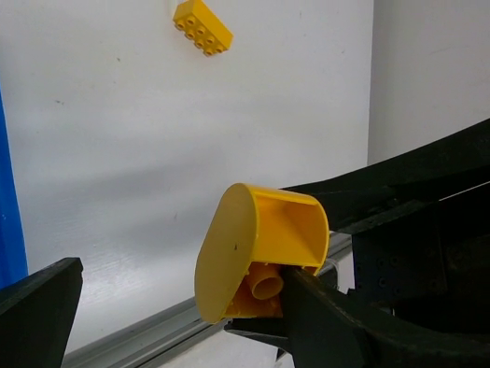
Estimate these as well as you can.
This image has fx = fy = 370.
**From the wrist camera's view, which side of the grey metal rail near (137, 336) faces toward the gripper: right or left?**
right

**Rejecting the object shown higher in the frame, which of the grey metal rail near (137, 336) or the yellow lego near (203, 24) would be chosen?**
the grey metal rail

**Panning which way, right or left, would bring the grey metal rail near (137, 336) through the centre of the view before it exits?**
left

